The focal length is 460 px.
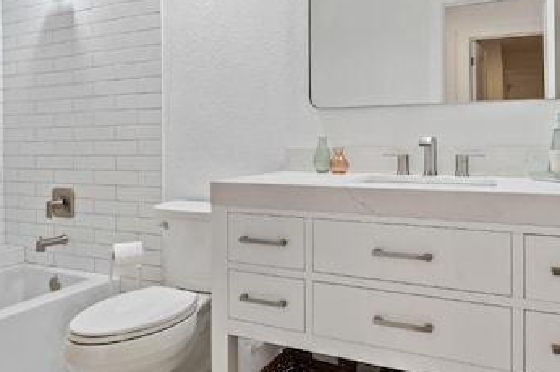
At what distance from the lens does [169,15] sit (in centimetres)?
228

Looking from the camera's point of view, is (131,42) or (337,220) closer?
(337,220)

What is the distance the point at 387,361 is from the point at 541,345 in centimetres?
40

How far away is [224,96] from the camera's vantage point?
2.16 m

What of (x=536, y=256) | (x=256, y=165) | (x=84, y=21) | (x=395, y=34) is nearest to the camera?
(x=536, y=256)

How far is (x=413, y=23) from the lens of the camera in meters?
1.72

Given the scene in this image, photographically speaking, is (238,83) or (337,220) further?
(238,83)

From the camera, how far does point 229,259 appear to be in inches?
60.2

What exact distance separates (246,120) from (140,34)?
80 centimetres

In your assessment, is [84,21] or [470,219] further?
[84,21]

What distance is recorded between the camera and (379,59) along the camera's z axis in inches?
70.9

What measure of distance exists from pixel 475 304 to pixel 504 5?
108 centimetres

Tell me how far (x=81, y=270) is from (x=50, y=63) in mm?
1209

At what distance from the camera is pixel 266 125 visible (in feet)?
6.77

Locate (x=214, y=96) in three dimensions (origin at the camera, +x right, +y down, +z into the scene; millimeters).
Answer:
(-310, -437, 2180)

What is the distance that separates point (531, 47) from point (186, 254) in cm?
163

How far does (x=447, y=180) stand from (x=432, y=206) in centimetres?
42

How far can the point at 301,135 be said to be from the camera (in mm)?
1980

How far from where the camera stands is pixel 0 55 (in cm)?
287

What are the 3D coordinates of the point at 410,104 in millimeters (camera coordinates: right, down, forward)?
(515, -325, 1752)

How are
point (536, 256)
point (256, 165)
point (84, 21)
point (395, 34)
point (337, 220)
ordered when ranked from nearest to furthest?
point (536, 256) < point (337, 220) < point (395, 34) < point (256, 165) < point (84, 21)

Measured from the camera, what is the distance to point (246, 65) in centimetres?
209

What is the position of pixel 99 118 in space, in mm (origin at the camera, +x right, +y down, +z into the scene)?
(-988, -378, 2547)
